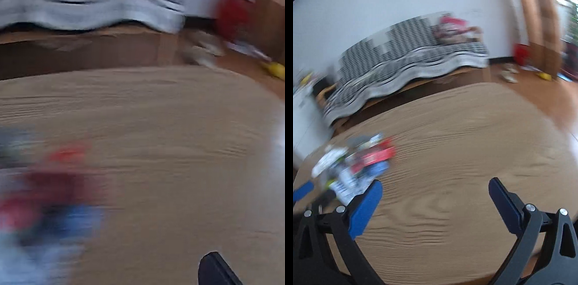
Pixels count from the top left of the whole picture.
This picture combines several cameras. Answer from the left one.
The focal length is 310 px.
| 3D dist the point at (222, 168) to the table located at (170, 155) (centimetres) | 6.4 |
| the point at (227, 208) to the point at (186, 259) dist (centimetres) | 8.1 |
| Distance (the point at (54, 137), the point at (31, 29)) (centimetres) | 78.7 |
| the table located at (170, 155) range from camera (centimetres) | 35.6 |
| the point at (222, 168) or the point at (187, 219) farther away | point at (222, 168) |
| the point at (54, 137) z-depth (centimetres) | 34.2 |
| front-most of the point at (31, 29), the point at (186, 259) | point at (186, 259) |
